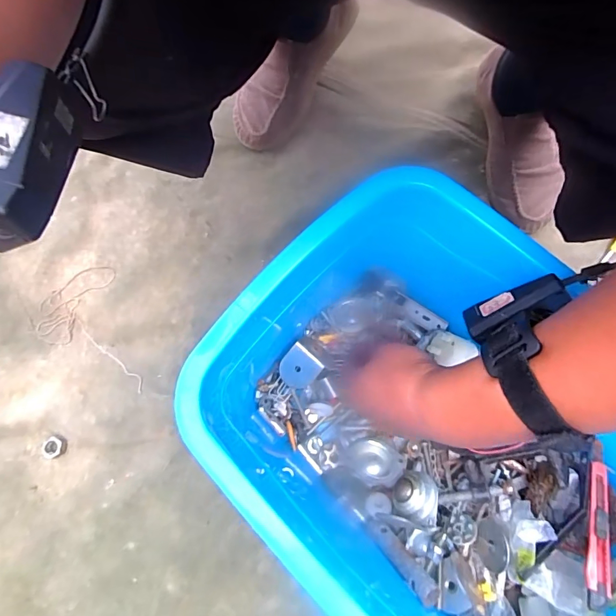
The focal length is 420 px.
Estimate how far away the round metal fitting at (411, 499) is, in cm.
42.0
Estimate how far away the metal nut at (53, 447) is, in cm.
45.8
